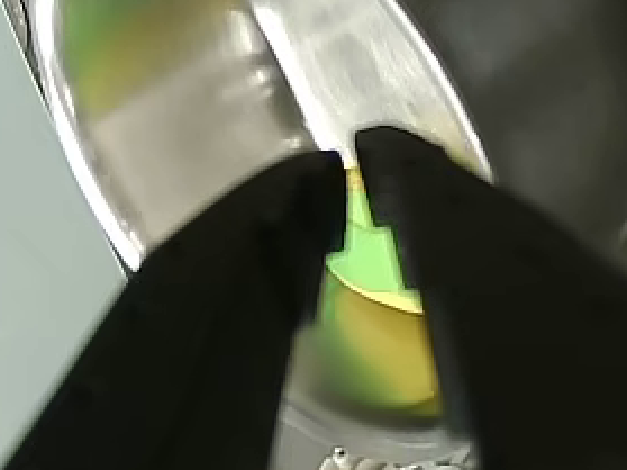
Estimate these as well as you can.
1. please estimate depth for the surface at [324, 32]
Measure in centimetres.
Depth: 36.9 centimetres.
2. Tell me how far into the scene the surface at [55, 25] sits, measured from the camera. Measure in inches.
That's 13.3 inches.
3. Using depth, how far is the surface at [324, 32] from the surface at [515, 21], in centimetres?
Approximately 15.3 centimetres.
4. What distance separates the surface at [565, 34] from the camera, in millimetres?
Close to 236 millimetres.
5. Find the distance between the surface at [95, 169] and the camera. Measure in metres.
Its depth is about 0.370 metres.
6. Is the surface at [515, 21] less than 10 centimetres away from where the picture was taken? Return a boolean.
false
